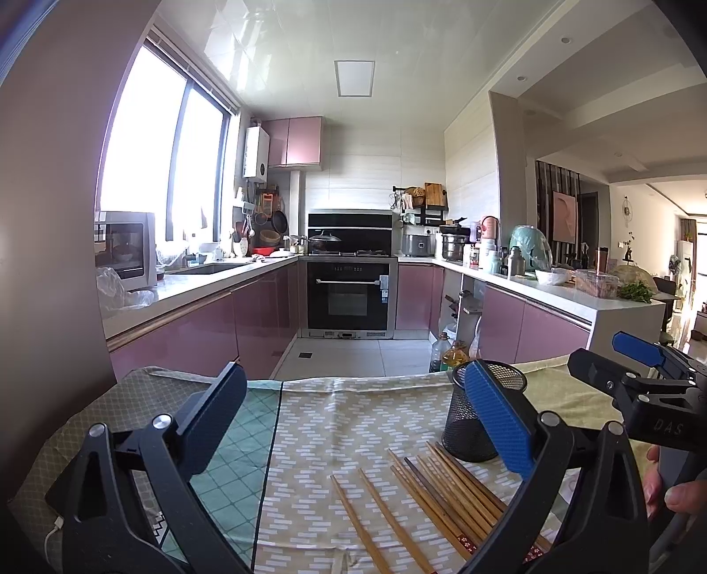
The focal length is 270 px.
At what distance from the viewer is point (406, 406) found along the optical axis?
0.36 meters

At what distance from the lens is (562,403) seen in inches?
12.22

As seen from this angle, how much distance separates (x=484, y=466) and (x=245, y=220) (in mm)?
2502

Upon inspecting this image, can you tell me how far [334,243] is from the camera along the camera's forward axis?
265.5cm

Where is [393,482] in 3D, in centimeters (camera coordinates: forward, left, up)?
(22.5, -3.9, -20.2)

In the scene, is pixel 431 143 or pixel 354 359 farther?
pixel 431 143

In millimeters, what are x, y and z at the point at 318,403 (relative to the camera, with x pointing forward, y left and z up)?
(361, 53, -167)

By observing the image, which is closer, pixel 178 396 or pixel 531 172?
pixel 178 396

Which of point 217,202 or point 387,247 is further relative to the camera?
point 387,247

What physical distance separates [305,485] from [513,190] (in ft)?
6.91

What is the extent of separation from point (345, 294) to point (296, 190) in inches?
50.12

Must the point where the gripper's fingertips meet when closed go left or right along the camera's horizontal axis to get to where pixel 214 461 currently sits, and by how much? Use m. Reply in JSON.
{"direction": "left", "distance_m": 0.157}

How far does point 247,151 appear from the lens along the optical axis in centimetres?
221.3

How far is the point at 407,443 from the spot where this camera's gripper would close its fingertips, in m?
0.23

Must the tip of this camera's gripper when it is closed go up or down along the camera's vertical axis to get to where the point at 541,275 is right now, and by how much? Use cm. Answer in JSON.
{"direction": "up", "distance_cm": 8.1}

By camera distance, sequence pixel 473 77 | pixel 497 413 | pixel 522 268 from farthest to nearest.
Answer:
pixel 473 77 → pixel 522 268 → pixel 497 413

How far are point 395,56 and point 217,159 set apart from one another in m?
1.72

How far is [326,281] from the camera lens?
8.082ft

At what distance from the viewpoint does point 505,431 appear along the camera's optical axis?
0.243ft

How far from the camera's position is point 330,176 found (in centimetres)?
285.0

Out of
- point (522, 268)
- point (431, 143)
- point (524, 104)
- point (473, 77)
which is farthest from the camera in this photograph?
point (431, 143)

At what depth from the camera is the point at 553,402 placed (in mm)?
322

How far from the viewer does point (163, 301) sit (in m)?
0.61

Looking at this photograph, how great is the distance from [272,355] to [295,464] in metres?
1.56

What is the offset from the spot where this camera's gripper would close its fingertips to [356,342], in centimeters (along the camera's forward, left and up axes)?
(236.5, -1.5, -49.4)

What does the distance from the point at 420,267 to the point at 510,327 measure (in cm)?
139.8

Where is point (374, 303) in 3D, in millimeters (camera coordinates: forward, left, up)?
(2519, -174, -168)
